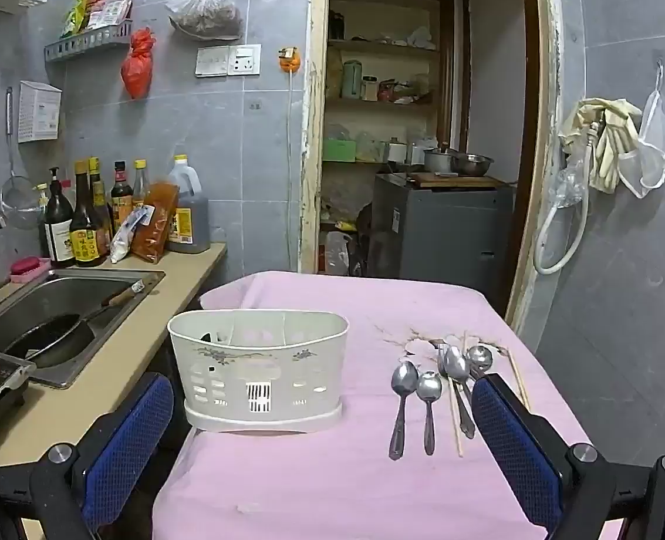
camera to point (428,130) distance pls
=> Roughly 216 cm.
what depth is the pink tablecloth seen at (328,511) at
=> Roughly 28 cm.
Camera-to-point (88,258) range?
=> Roughly 76 cm.
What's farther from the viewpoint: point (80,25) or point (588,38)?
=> Point (588,38).
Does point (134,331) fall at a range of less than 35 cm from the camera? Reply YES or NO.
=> NO.
